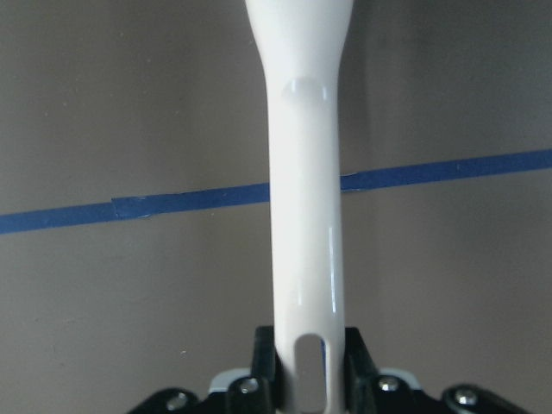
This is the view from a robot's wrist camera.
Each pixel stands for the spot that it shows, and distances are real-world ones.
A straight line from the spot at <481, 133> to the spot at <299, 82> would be 4.6 in long.
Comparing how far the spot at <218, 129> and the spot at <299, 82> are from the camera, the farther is the spot at <218, 129>.
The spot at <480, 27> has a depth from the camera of 7.1 in.
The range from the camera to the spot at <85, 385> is 9.1 in.
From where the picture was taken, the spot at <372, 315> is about 8.9 in away.
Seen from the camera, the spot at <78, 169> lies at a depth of 7.5 in.
